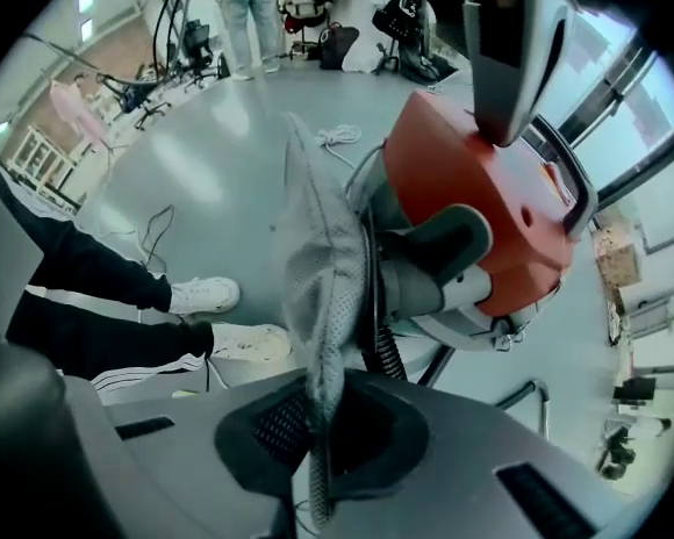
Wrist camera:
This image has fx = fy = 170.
Determine the distance from point (230,314) to point (219,278). [cm] Roughly is fine.
11 cm
What is the direct line distance between point (185,303) and point (237,216)? [cm] Roughly is fine.
33 cm
Say the depth of point (185,303). [cm] Roughly is fine.
37 cm
